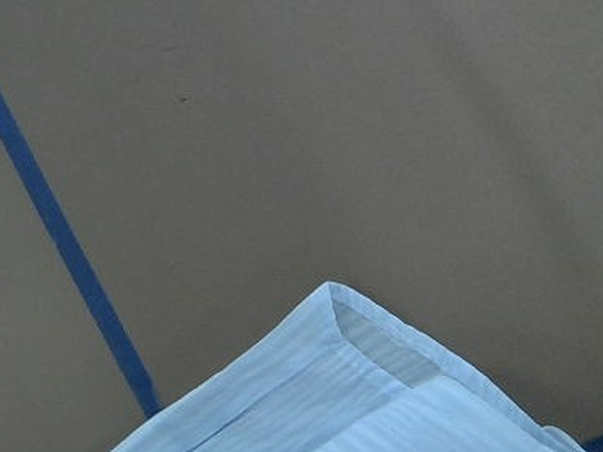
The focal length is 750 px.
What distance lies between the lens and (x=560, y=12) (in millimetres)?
272

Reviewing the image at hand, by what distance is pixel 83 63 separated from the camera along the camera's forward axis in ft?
1.007

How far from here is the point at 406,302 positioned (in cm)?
28.8

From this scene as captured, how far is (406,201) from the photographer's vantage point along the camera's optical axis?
0.940ft

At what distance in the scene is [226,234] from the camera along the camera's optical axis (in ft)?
0.983

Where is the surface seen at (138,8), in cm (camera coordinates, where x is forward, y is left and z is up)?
(30.2, 6.7, 9.0)

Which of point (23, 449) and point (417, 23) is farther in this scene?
point (23, 449)

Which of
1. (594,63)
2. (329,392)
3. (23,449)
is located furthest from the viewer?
(23,449)

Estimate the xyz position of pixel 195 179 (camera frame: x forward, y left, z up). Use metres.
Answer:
(0.301, 0.043, 0.019)

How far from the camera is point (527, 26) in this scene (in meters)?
0.276

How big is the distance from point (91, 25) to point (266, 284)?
0.131 m

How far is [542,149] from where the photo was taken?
0.277m

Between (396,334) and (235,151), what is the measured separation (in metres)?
0.094

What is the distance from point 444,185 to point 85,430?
0.586ft

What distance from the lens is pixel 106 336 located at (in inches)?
12.20

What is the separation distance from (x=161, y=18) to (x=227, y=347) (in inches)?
5.37

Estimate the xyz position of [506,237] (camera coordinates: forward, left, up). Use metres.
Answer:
(0.281, -0.074, -0.004)

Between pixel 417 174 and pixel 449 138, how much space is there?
0.017 meters

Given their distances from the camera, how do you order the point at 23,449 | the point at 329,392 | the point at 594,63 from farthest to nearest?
the point at 23,449 > the point at 329,392 > the point at 594,63

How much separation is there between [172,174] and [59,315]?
3.11 inches

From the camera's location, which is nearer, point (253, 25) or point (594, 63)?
point (594, 63)

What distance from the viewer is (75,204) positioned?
310mm

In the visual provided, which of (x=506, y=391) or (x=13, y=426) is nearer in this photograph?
(x=506, y=391)
